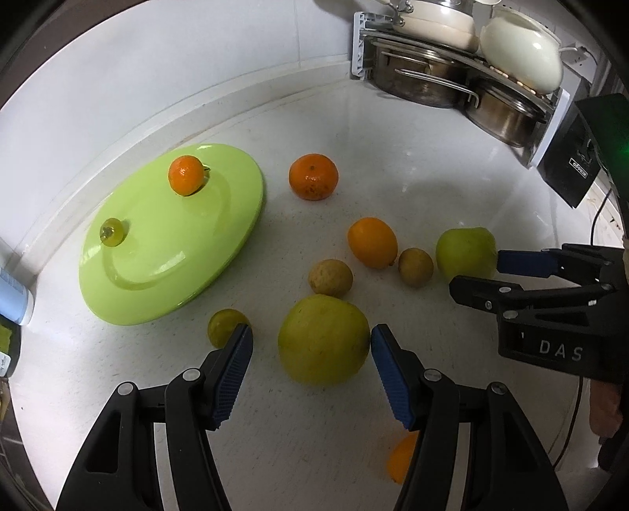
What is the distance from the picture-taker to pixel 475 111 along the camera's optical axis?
29.7 cm

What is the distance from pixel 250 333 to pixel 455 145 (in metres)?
0.350

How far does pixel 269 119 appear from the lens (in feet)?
0.998

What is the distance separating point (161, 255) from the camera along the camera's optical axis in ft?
0.608

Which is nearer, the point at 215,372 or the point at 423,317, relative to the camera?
the point at 215,372

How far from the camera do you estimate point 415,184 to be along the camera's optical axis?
8.81 inches

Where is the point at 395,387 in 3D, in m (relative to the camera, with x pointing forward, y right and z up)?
(0.079, 0.031, -0.045)

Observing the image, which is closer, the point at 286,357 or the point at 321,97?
the point at 286,357

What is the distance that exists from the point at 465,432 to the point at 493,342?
0.072 m

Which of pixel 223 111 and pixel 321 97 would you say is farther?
pixel 321 97

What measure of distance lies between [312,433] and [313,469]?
26mm

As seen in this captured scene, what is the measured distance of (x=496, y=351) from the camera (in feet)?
0.452

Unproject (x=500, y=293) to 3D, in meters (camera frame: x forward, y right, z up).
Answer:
(0.095, 0.096, -0.013)

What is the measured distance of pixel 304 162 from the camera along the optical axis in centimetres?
18.8

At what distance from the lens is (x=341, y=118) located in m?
0.298

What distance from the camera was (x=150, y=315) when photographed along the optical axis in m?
0.143

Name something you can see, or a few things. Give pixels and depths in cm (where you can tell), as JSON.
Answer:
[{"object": "lime-green plate", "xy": [157, 271], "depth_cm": 17.7}, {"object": "large yellow-green fruit", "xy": [323, 339], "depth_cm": 11.0}, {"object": "dish rack", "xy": [357, 46]}, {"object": "small yellow-green tomato", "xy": [111, 231], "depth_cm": 17.9}, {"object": "tangerine", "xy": [313, 177], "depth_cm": 18.6}, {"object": "green apple", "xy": [466, 254], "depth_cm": 13.5}]

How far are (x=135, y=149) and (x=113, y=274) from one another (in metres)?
0.192
